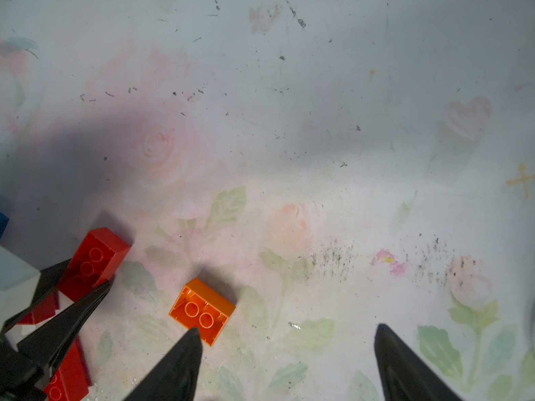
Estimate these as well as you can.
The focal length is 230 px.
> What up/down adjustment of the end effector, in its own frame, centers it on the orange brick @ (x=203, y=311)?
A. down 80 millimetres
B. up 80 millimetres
A
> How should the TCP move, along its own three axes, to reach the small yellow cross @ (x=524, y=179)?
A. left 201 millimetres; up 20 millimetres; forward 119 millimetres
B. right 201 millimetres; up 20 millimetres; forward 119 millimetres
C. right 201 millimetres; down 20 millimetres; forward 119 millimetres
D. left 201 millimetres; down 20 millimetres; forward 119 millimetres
B
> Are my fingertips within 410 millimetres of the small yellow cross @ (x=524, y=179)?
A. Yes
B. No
A
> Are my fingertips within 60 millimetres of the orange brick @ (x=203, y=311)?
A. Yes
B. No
B
